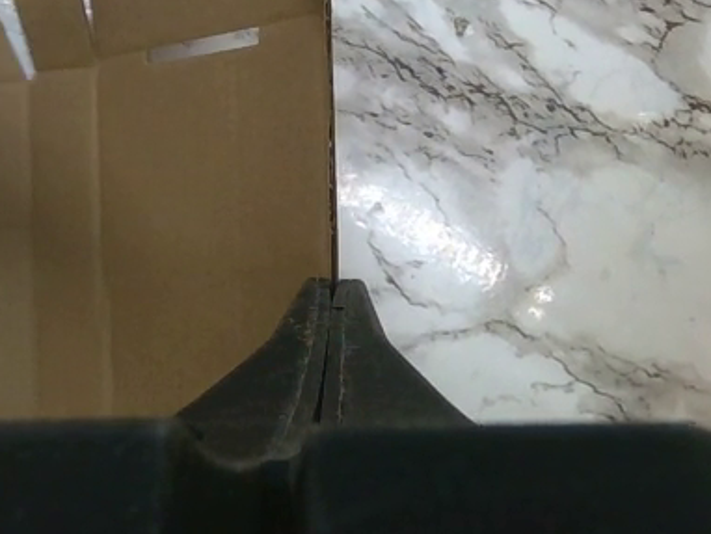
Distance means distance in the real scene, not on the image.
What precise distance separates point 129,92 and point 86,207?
3.6 centimetres

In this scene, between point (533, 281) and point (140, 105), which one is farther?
point (533, 281)

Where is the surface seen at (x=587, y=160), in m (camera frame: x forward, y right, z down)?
(0.250, 0.080, -0.037)

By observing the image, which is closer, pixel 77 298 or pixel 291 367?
pixel 291 367

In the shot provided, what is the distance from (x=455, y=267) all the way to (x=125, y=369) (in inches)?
4.24

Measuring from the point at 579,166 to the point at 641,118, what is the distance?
0.097ft

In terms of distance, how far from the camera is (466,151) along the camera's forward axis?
242mm

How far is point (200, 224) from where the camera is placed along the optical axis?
0.20 metres

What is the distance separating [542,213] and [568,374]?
0.06 metres

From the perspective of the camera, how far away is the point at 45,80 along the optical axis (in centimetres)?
21.1

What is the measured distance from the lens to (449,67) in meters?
0.24

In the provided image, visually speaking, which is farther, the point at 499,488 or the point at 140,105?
the point at 140,105

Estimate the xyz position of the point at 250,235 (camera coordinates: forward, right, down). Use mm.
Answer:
(189, -27, -8)

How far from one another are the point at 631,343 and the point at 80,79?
0.660 feet

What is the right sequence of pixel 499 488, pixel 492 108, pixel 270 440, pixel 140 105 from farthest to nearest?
pixel 492 108, pixel 140 105, pixel 270 440, pixel 499 488

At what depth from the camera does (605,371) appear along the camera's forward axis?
0.846 feet

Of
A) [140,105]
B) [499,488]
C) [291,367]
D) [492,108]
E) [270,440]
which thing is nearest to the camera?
[499,488]

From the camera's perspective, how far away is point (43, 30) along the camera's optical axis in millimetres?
207

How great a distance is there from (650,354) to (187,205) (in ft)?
0.56

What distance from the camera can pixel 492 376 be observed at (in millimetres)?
250

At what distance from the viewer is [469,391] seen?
0.817 feet

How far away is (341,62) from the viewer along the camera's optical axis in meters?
0.23

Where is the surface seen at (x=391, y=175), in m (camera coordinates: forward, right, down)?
(0.237, 0.012, -0.030)
